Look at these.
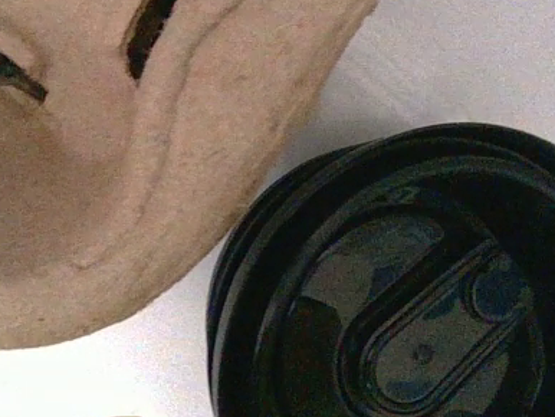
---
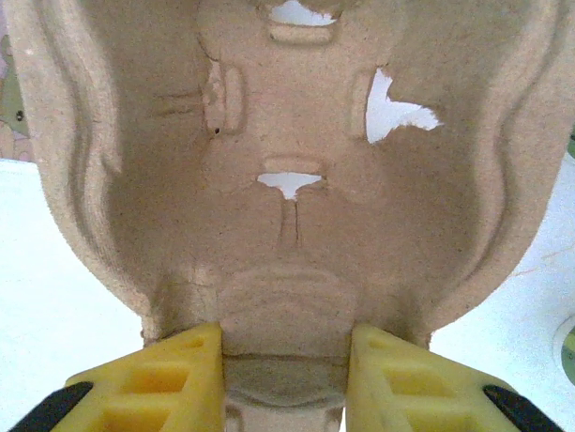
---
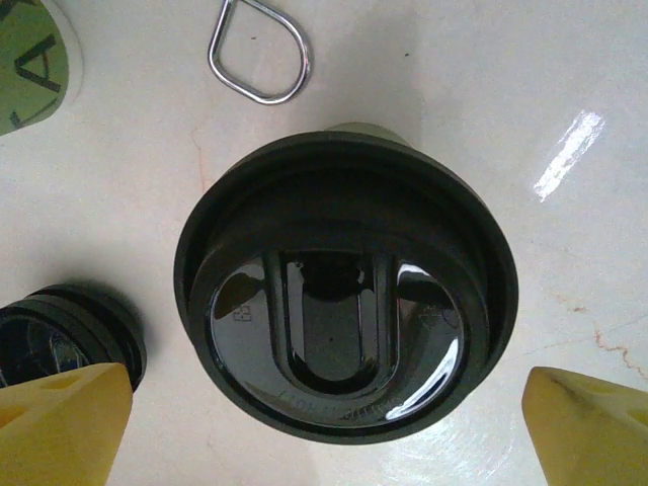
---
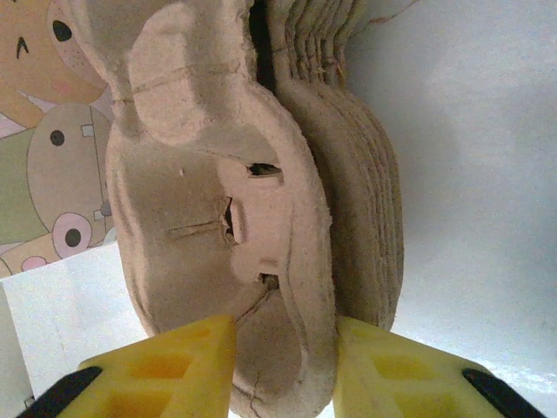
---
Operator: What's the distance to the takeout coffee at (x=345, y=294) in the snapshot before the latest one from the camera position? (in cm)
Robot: 8.6 cm or so.
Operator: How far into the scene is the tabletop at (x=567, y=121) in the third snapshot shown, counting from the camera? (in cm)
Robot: Depth: 17.5 cm.
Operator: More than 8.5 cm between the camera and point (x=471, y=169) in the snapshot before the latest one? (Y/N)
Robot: Y
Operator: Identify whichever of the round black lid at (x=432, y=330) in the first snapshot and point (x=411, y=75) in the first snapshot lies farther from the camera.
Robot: Farther: point (x=411, y=75) in the first snapshot
